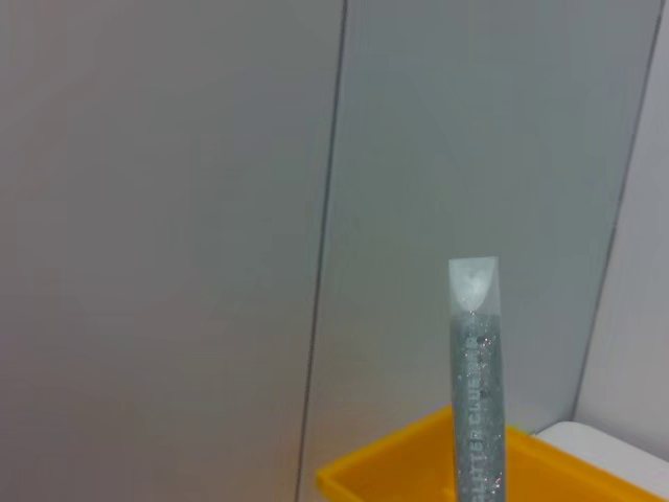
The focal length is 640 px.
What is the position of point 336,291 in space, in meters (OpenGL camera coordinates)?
(0.005, -0.023, -0.392)

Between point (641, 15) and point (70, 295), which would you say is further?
point (641, 15)

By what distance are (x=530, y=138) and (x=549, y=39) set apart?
2.89 inches

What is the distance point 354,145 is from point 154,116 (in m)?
0.128

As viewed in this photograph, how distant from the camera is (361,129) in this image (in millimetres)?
370

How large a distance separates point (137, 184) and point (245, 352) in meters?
0.117

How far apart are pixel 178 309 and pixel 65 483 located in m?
0.094

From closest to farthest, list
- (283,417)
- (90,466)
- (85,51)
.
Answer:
1. (85,51)
2. (90,466)
3. (283,417)

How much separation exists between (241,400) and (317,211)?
115 mm

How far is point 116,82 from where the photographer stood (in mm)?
266

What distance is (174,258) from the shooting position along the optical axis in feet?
1.007

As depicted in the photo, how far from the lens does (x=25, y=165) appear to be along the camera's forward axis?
251 millimetres

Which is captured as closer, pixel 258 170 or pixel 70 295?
pixel 70 295

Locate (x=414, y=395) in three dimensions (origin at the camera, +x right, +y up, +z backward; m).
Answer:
(0.065, -0.107, -0.480)

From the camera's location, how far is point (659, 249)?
0.622m

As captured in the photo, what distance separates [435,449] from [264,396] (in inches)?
4.66

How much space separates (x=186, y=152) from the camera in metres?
0.297

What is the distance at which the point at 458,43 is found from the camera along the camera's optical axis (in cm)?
41.0

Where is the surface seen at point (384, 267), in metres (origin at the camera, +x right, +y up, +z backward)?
(0.037, -0.009, -0.418)

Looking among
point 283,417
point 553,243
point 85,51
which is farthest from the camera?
point 553,243

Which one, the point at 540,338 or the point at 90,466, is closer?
the point at 90,466

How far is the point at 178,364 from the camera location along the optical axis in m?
0.325

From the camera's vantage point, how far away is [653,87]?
0.609 metres
